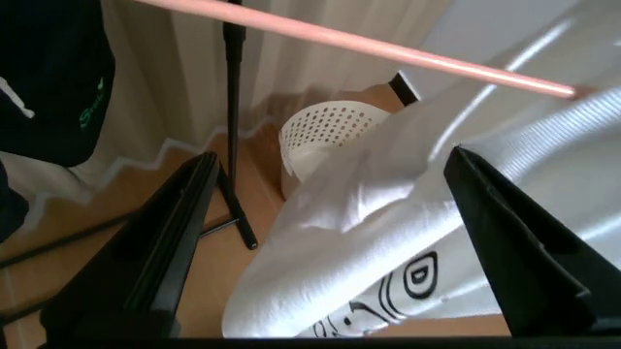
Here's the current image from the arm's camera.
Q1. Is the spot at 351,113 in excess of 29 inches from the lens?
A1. yes

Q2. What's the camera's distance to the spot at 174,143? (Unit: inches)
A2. 48.4

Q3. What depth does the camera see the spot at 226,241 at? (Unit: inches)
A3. 45.3

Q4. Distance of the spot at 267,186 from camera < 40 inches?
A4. no

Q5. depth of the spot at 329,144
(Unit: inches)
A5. 52.8

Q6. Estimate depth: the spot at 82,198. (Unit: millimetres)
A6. 1076

